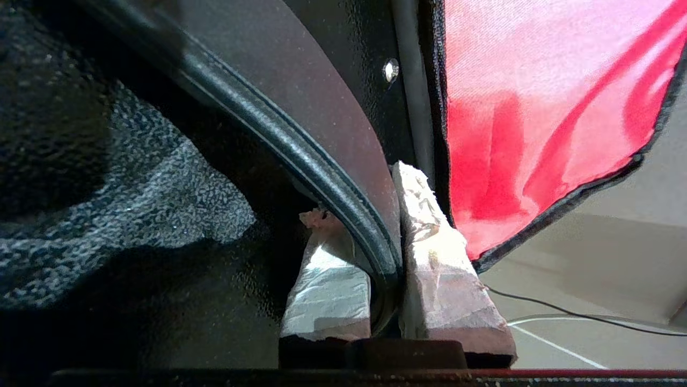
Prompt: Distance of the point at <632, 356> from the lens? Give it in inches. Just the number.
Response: 18.9

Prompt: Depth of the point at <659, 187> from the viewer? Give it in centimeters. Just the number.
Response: 32.1

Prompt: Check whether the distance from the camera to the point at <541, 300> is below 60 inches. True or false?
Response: True.

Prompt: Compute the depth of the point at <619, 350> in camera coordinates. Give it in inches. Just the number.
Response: 19.4

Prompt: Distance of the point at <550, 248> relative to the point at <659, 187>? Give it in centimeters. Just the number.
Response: 19.0

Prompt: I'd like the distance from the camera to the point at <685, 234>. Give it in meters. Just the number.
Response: 0.334

